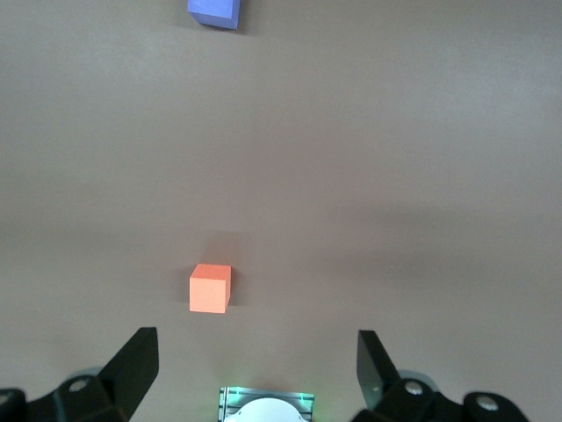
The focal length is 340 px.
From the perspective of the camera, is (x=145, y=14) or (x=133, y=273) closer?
(x=145, y=14)

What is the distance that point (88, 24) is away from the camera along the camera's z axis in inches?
19.89

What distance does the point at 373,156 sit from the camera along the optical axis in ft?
1.848

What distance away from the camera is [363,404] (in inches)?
27.85

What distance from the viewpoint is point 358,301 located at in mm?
639

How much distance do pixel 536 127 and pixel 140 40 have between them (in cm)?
64.5

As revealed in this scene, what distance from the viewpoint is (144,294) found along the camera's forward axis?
2.075ft

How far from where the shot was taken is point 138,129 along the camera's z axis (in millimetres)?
549

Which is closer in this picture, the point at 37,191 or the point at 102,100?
the point at 102,100

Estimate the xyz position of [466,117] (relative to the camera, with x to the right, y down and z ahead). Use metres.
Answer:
(0.298, -0.154, 0.547)

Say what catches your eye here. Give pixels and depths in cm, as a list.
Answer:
- orange cube (211, 289): 56.6 cm

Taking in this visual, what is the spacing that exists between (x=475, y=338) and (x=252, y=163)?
55.1cm

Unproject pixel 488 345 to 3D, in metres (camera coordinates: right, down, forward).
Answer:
(0.407, 0.263, 0.667)

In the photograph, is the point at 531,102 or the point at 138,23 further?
the point at 531,102

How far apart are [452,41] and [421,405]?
570 millimetres

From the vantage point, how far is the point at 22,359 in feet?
2.197

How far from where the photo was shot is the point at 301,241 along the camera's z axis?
1.984 feet

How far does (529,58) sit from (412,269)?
38.6cm
